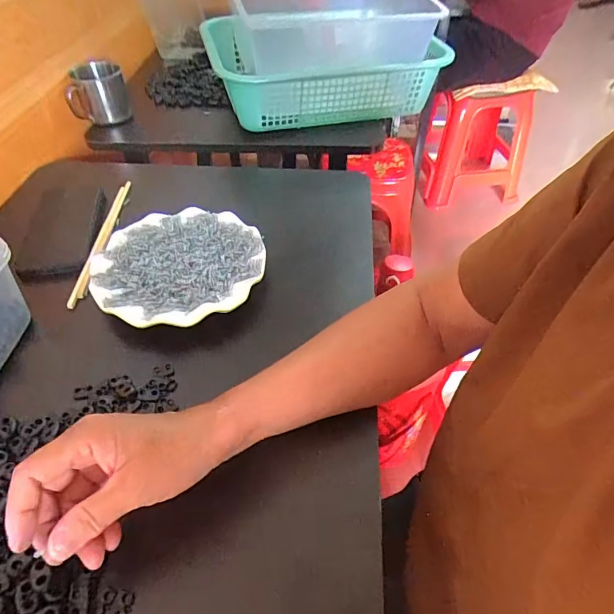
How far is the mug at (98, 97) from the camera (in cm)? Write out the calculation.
Opposite edges: (64, 94), (128, 94)
Real size: about 10.9 cm
Size in the image = 128 - 64 = 64 px
Focal length: about 450 px
Depth = focal length * real size / size in the image = 450 * 10.9 / 64 = 76.6 cm
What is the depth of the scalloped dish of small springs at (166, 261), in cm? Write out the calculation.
Opposite edges: (90, 268), (265, 268)
Real size: about 19.3 cm
Size in the image = 265 - 90 = 175 px
Depth = focal length * real size / size in the image = 450 * 19.3 / 175 = 49.6 cm
